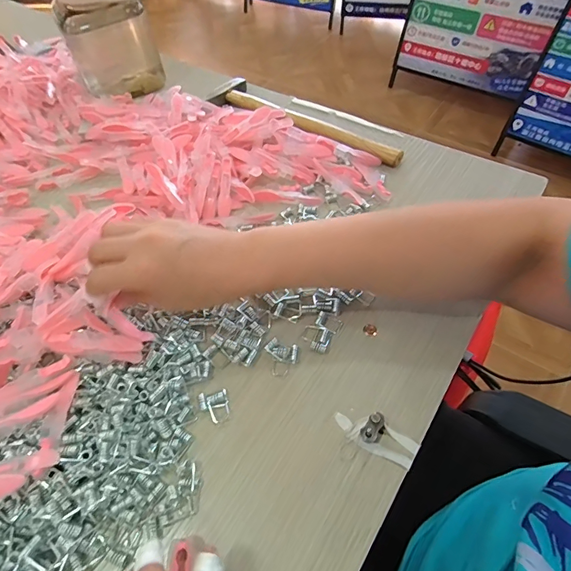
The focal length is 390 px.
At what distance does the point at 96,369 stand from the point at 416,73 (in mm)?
1831

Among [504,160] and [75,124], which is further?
[504,160]

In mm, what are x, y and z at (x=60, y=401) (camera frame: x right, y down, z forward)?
(-170, 88, 298)

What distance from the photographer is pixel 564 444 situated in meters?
0.38

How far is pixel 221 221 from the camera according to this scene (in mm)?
410

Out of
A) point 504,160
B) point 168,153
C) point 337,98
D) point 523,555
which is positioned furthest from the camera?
point 337,98

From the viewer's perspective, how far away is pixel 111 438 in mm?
286

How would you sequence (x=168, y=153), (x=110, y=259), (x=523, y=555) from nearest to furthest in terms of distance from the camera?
1. (x=523, y=555)
2. (x=110, y=259)
3. (x=168, y=153)

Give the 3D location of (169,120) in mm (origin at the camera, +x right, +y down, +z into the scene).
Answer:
(-148, -210, 503)

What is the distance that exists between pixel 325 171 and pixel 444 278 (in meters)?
0.20

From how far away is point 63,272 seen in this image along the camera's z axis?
1.170 feet

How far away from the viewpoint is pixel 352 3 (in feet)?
6.63

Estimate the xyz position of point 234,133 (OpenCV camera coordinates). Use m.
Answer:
(-0.060, -0.178, 0.463)

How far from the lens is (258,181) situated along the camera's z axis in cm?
44.5

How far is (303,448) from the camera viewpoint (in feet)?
0.97

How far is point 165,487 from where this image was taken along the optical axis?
0.28m

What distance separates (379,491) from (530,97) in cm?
154.1

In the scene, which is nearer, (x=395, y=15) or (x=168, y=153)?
(x=168, y=153)

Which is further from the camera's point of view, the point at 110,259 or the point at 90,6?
the point at 90,6

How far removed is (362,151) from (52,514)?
16.79 inches

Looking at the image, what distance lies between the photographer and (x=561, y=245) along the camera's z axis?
26.3 cm

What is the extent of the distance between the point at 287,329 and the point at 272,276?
62 mm

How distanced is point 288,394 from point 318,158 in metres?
0.27
